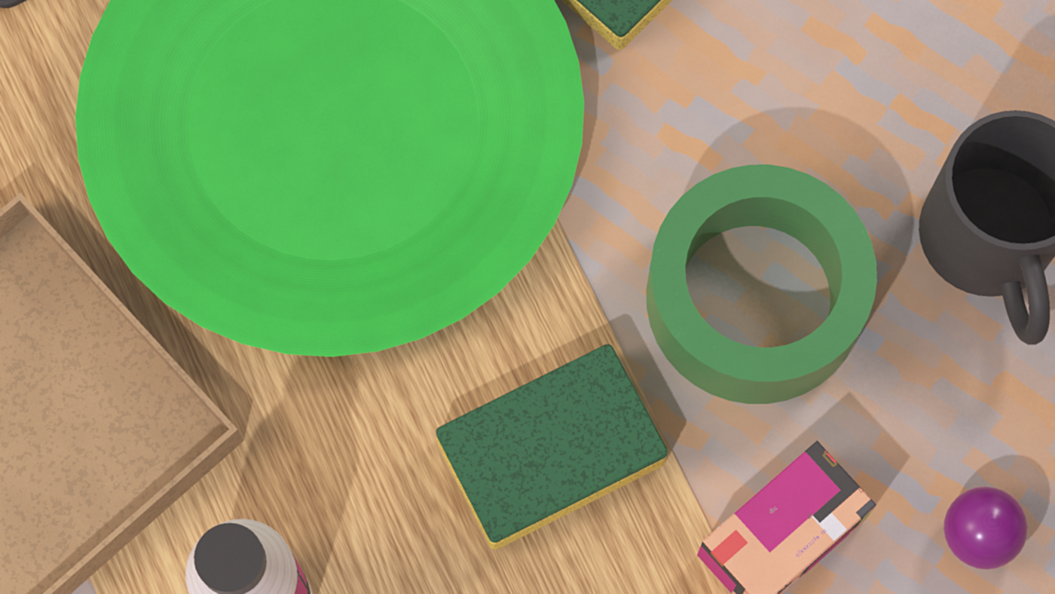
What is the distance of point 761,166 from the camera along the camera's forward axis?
117.7cm

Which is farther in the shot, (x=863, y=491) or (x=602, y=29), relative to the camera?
(x=602, y=29)

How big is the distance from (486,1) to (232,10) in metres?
0.132

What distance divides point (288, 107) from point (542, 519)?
0.253m

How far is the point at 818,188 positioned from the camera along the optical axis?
1.174 m

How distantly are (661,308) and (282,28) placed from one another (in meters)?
0.254

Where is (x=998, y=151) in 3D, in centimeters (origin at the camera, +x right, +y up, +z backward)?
(23.5, 7.2, -119.8)

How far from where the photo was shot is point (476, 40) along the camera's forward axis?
1237 millimetres

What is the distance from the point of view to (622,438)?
3.810ft

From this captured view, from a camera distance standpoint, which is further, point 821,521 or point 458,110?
point 458,110

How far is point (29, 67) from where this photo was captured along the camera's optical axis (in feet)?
4.072

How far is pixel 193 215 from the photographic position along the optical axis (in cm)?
121.1

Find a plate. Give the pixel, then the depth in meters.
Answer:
[328, 159], 1.223 meters

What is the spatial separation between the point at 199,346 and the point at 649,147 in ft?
0.820

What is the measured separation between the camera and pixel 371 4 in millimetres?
1246

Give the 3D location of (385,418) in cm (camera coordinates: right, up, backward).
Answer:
(-7.0, -6.0, -119.1)

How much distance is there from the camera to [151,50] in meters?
1.230

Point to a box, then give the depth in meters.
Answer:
(787, 526), 1.134 meters
